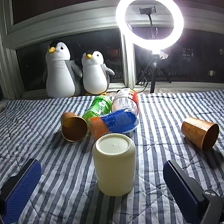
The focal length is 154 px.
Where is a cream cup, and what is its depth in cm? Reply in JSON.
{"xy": [114, 164], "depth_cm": 22.2}
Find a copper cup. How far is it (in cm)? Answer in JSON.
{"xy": [74, 129], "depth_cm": 42.9}
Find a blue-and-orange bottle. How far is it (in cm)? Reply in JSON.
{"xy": [115, 124], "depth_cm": 38.6}
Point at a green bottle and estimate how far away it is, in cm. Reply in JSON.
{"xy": [98, 106], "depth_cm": 46.5}
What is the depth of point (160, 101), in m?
0.567
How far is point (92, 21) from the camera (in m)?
0.615
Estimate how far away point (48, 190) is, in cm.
27.4
